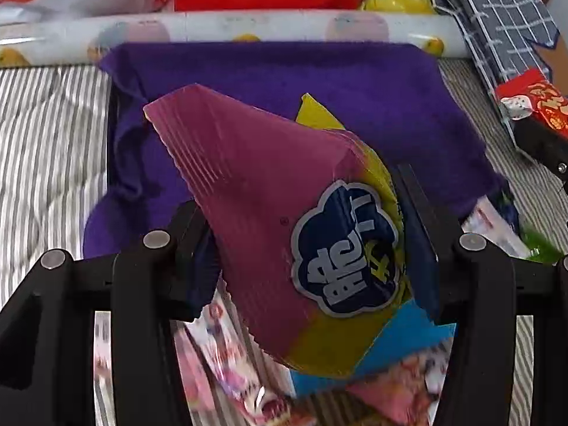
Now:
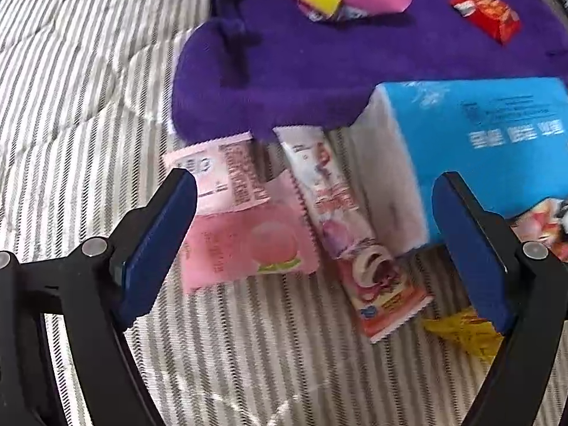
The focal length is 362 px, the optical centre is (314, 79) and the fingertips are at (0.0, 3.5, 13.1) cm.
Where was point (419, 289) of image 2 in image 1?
[306, 415]
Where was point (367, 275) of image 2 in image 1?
[257, 408]
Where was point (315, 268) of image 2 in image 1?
[212, 404]
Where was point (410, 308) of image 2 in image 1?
out of view
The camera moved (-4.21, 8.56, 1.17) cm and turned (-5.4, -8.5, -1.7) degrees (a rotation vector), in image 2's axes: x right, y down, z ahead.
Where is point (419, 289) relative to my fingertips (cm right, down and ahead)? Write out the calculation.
Match in image 1: (306, 415)
Lens distortion: too large to triangulate
Depth by eye: about 16.2 cm
Right of the camera: about 5.5 cm
Down from the camera: about 11.0 cm
From the fingertips = (right, down, depth) - fingertips = (5.5, 11.0, 16.2) - (0.0, 3.5, 13.1) = (5.5, 7.5, 3.1) cm
Would closing now pinch that exact spot? no
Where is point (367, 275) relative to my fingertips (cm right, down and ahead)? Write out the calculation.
Match in image 1: (257, 408)
Lens distortion: too large to triangulate
Depth by eye: about 15.7 cm
Right of the camera: about 2.6 cm
Down from the camera: about 9.6 cm
From the fingertips = (right, down, depth) - fingertips = (2.6, 9.6, 15.7) - (0.0, 3.5, 13.1) = (2.6, 6.1, 2.6) cm
Would closing now pinch that exact spot? no
